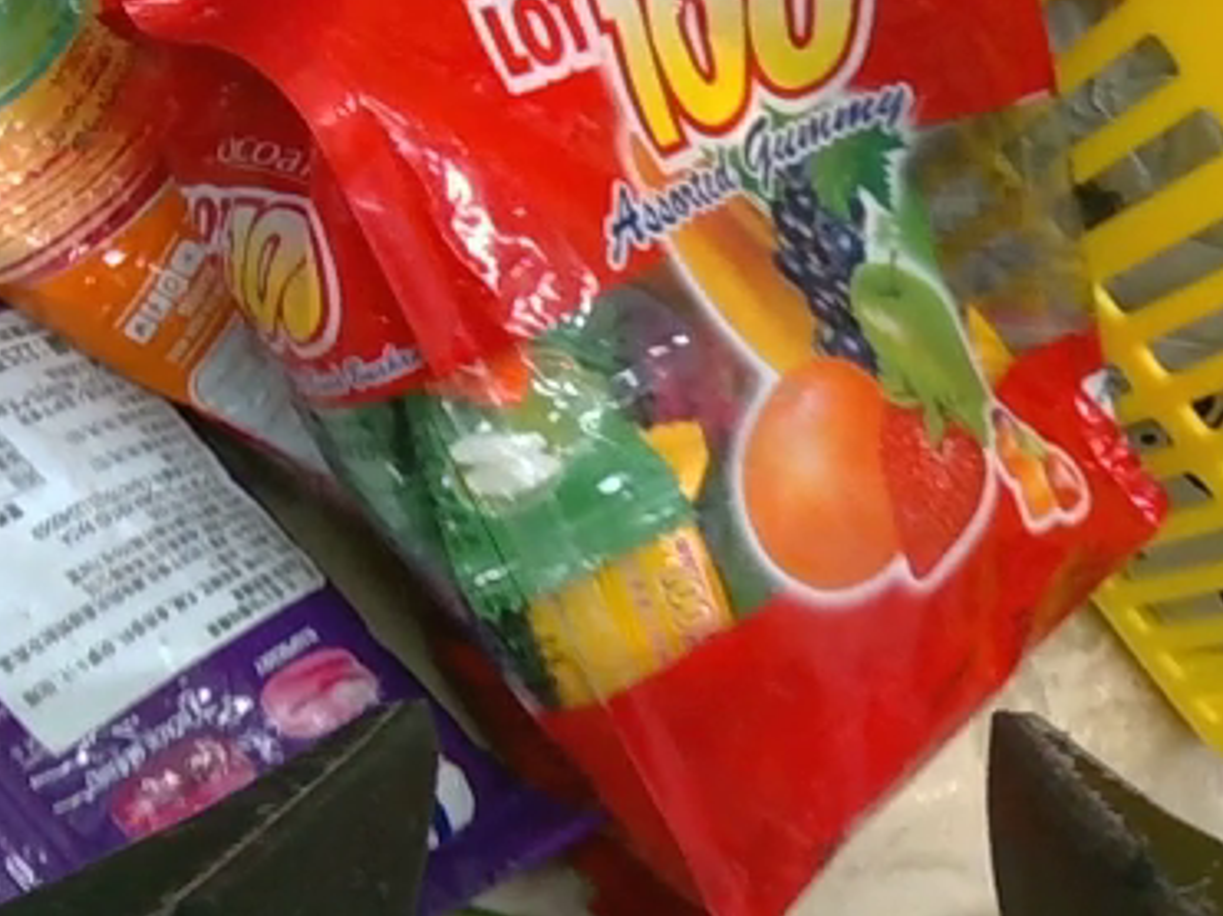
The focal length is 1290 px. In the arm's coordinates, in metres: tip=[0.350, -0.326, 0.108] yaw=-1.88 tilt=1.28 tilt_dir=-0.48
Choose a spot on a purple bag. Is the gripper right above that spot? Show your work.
Purple bag: pixel (8, 627)
Where the gripper would land: (541, 820)
Offset right in the picture ≈ -0.073 m
Offset up in the picture ≈ 0.017 m
Picture right, in the arm's axes = (cos(yaw), sin(yaw)) = (cos(-1.88), sin(-1.88)) = (-0.304, -0.953)
Picture up, in the arm's axes = (-sin(yaw), cos(yaw)) = (0.953, -0.304)
Move = offset right × picture right + offset up × picture up = -0.073 × (-0.304, -0.953) + 0.017 × (0.953, -0.304) = (0.038, 0.064) m
New position = tip + move = (0.350, -0.326) + (0.038, 0.064) = (0.388, -0.262) m
Distance to move = √(0.038² + 0.064²) = 0.074 m
Lined up (within 0.02 m)? 0.074 ≥ 0.02, so no
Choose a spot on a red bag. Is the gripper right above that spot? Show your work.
Red bag: pixel (601, 64)
Where the gripper would land: (541, 820)
Offset right in the picture ≈ -0.019 m (measured parallel to the ground, though from here the point appears right of the landing spot)
Offset up in the picture ≈ 0.092 m
Picture right, in the arm's axes = (cos(yaw), sin(yaw)) = (cos(-1.88), sin(-1.88)) = (-0.304, -0.953)
Picture up, in the arm's axes = (-sin(yaw), cos(yaw)) = (0.953, -0.304)
Move = offset right × picture right + offset up × picture up = -0.019 × (-0.304, -0.953) + 0.092 × (0.953, -0.304) = (0.093, -0.010) m
New position = tip + move = (0.350, -0.326) + (0.093, -0.010) = (0.443, -0.336) m
Distance to move = √(0.093² + (-0.010)²) = 0.094 m
Lined up (within 0.02 m)? 0.094 ≥ 0.02, so no
